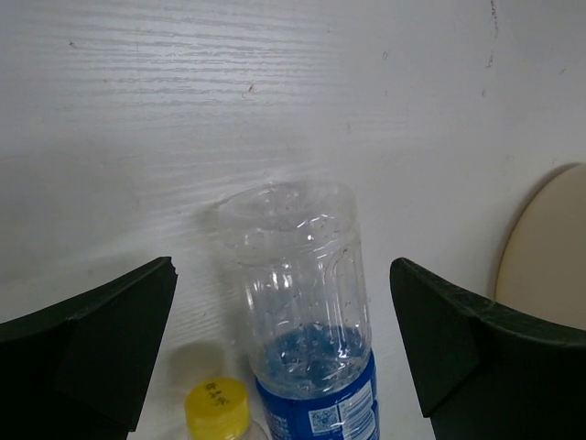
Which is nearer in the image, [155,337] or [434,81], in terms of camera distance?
[155,337]

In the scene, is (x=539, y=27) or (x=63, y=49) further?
(x=539, y=27)

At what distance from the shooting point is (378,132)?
0.213 metres

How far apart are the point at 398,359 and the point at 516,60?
23.5 centimetres

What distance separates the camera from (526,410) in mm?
65

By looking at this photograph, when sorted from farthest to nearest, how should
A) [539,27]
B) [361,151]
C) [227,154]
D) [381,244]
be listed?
1. [539,27]
2. [381,244]
3. [361,151]
4. [227,154]

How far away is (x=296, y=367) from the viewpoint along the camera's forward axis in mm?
182

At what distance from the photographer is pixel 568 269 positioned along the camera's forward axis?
9.96 inches

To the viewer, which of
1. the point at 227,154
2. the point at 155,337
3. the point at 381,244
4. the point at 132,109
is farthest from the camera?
the point at 381,244

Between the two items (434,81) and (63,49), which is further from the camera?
(434,81)

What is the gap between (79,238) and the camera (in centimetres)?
15.4

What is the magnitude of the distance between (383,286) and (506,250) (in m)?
0.130

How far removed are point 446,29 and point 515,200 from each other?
153 millimetres

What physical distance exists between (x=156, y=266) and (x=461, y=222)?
223mm

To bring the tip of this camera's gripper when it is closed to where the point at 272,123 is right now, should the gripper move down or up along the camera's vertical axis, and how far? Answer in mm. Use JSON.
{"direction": "up", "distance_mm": 68}

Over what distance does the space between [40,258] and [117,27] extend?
0.330 feet

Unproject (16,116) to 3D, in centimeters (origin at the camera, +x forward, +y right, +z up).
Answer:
(13.5, -10.6, 4.1)

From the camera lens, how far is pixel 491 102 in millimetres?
252

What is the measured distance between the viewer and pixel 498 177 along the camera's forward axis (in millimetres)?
276

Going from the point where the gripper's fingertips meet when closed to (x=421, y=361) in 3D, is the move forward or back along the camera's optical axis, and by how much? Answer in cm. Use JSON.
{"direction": "back", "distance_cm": 3.5}

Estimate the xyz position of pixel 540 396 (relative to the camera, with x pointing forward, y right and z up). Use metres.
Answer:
(0.061, 0.042, -0.029)

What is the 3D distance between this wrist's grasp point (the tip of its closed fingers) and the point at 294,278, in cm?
6.2

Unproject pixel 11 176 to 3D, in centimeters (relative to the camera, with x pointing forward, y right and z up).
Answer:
(13.8, -11.1, 1.9)

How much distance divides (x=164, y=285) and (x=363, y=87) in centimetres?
14.9

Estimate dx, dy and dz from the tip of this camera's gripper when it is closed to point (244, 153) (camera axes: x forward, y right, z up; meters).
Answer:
(0.029, -0.019, 0.052)

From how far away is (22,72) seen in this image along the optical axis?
13.3 centimetres

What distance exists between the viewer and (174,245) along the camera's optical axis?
174 millimetres
